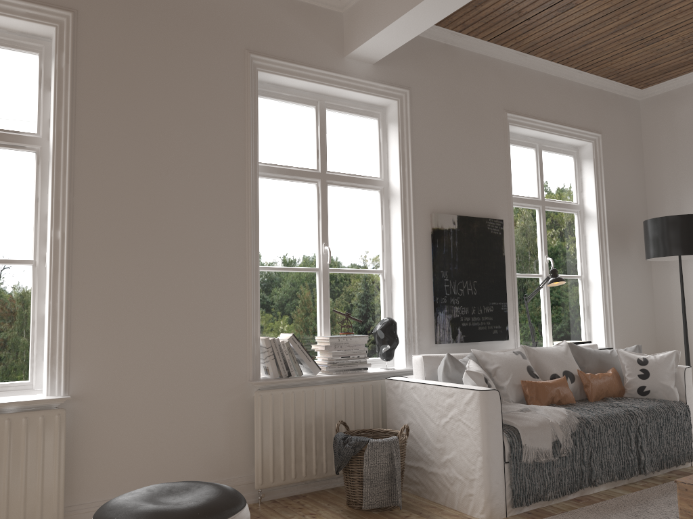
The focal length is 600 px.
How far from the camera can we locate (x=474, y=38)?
452 cm

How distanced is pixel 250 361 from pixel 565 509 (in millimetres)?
1838

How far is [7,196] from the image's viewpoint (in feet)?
9.91

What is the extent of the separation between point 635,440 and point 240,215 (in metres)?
2.68

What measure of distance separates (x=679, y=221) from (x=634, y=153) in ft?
3.86

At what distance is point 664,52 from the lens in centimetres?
485

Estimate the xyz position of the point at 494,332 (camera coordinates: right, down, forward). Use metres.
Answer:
(1.08, 0.53, 4.38)

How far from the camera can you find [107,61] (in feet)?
10.3

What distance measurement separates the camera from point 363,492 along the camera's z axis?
3.06 metres

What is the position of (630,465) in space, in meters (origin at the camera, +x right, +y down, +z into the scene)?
(1.65, 1.20, 3.48)

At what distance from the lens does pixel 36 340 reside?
300cm

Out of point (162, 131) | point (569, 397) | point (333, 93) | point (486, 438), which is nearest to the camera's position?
point (486, 438)

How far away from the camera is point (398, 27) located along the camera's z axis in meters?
3.56

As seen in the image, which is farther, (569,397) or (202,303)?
(569,397)

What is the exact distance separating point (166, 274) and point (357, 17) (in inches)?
79.8

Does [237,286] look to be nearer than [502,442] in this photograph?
No

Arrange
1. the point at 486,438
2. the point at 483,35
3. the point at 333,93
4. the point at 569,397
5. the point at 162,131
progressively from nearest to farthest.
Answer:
the point at 486,438, the point at 162,131, the point at 569,397, the point at 333,93, the point at 483,35

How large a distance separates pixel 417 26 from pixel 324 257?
1.53m

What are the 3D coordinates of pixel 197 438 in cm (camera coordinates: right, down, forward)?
(-80, 96, 320)

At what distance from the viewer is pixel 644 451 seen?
355 cm

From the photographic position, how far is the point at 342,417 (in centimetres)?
360

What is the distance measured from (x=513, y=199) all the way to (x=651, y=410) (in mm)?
1951

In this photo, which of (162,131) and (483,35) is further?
(483,35)
